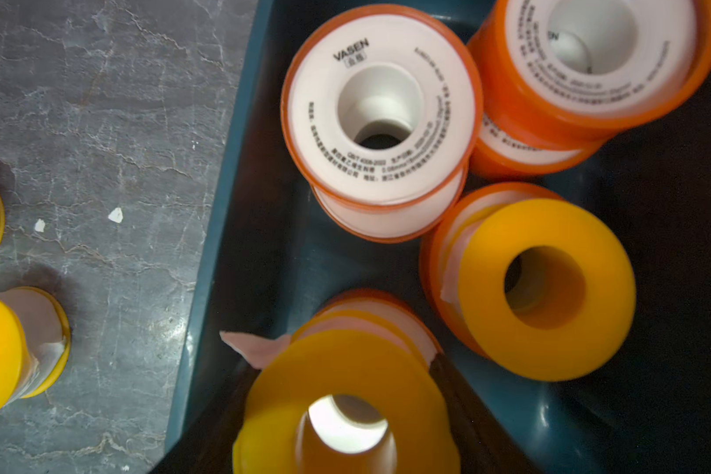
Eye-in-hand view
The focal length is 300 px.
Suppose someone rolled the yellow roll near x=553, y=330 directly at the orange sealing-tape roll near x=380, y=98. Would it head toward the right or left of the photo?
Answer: Left.
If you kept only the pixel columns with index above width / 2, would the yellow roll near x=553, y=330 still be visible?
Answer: Yes.
